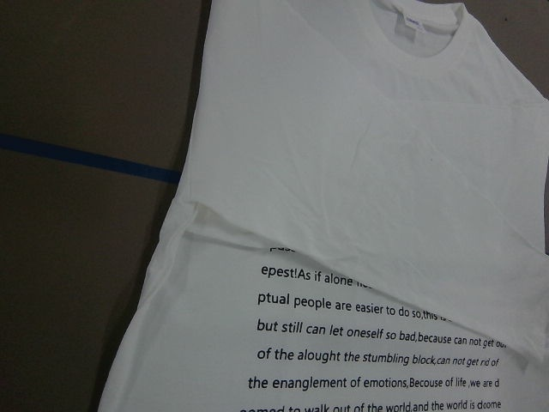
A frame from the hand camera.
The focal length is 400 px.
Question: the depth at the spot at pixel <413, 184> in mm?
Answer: 427 mm

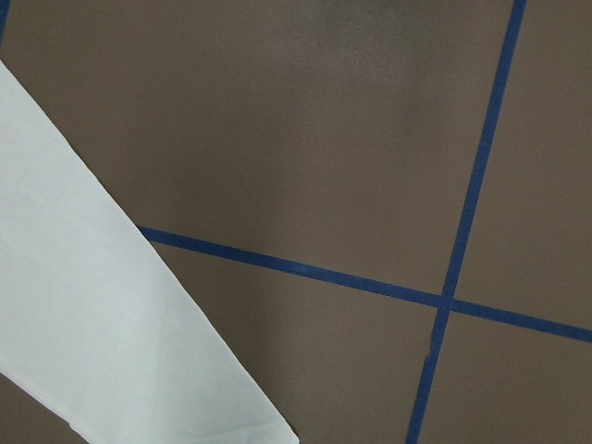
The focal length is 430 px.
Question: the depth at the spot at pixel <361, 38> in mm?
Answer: 338 mm

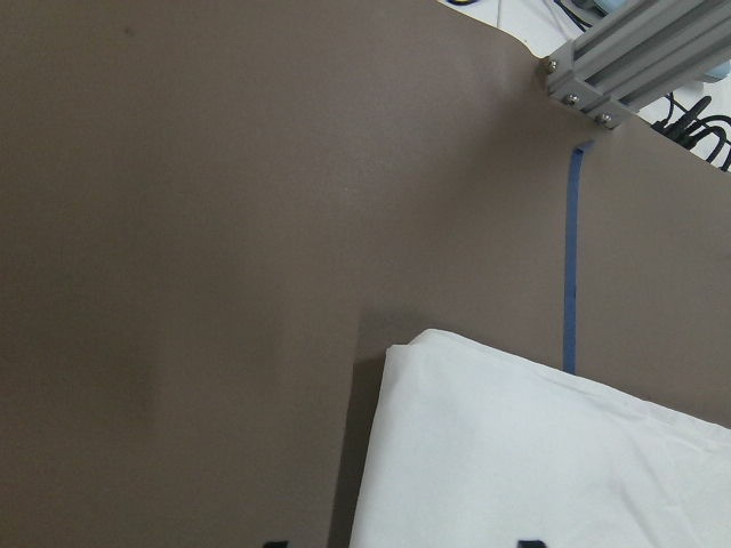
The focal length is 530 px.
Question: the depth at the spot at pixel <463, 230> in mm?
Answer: 304 mm

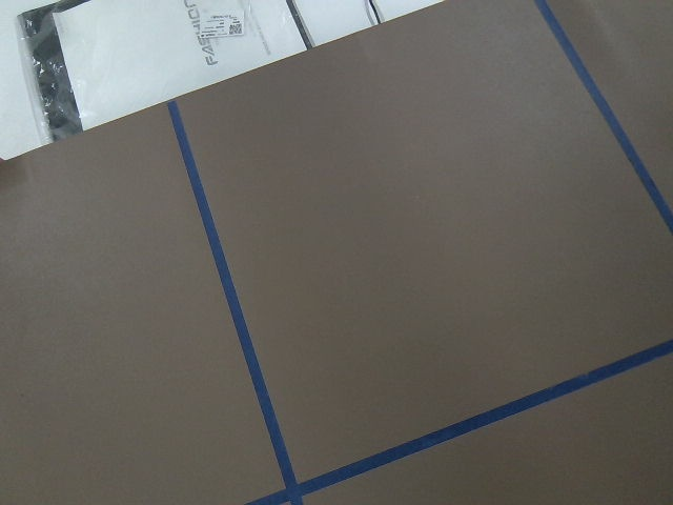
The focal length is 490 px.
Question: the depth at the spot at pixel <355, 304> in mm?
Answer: 446 mm

